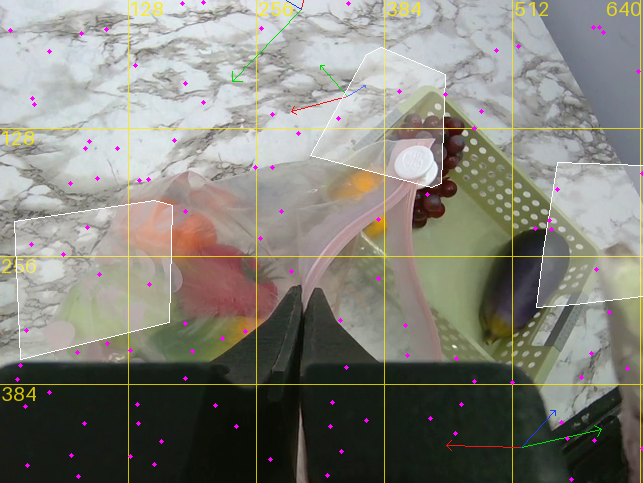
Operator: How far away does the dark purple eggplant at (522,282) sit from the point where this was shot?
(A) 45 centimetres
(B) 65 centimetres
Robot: A
